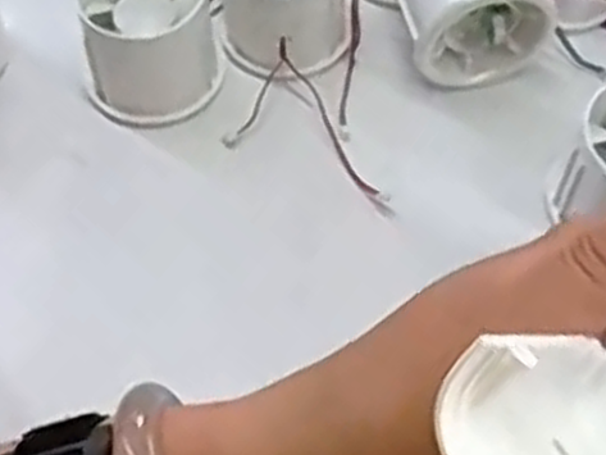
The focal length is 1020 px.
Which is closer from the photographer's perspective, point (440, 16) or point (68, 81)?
point (440, 16)

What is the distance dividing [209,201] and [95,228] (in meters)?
0.046

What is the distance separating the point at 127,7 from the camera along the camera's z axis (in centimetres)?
40.8

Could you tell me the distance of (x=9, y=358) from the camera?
400 mm

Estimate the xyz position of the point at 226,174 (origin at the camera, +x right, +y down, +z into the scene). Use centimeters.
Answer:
(-3.1, -2.1, 41.2)

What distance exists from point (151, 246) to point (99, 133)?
52 mm

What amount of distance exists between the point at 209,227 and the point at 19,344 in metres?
0.086

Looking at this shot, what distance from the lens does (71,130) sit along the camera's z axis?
16.40 inches

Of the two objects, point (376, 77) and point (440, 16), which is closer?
point (440, 16)

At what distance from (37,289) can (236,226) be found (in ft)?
0.266

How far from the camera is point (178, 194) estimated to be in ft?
1.349

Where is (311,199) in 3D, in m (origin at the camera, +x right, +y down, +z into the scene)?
(0.004, -0.011, 0.409)

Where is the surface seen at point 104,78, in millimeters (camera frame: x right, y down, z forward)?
(-79, -59, 407)

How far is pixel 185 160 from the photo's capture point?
416 millimetres

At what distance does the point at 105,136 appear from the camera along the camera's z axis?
1.369 feet

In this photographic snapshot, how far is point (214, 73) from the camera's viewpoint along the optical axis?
0.424 m

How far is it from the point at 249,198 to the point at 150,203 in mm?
40

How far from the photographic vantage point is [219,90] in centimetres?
42.4

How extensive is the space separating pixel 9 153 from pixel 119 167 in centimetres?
4.5

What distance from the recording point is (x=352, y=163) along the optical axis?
1.352 ft
